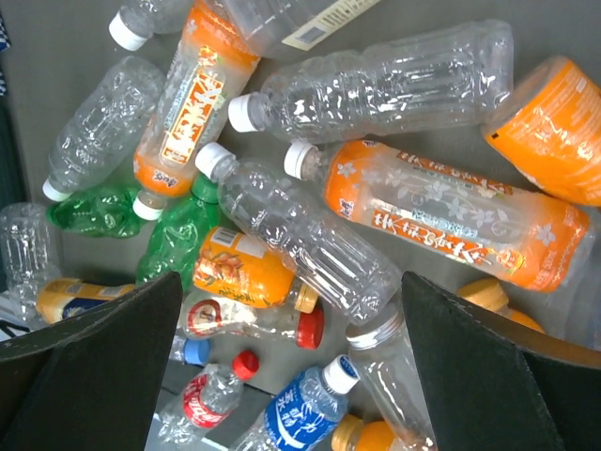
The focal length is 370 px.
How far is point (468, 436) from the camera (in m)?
0.092
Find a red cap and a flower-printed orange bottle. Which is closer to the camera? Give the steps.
Red cap: pixel (245, 365), depth ≈ 41.9 cm
Flower-printed orange bottle: pixel (522, 237), depth ≈ 23.7 cm
Compare the depths: 23.7 < 41.9
Closer to the camera: flower-printed orange bottle
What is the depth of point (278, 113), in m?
0.288
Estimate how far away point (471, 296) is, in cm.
28.5
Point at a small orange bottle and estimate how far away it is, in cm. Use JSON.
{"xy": [485, 293], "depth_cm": 28.1}
